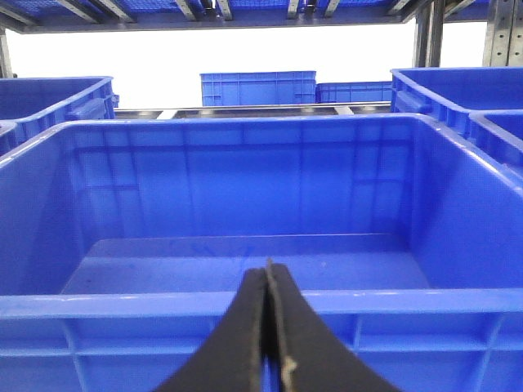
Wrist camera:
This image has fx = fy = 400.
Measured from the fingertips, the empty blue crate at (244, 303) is 0.027 meters away.
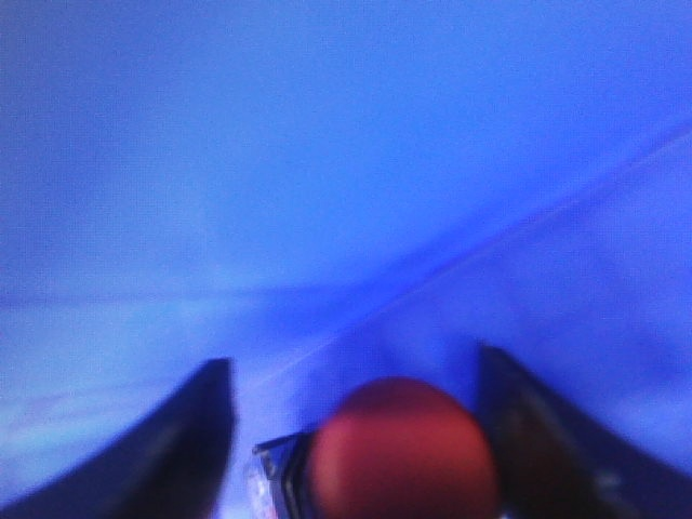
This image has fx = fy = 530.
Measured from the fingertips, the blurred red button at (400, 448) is 0.018 meters away.
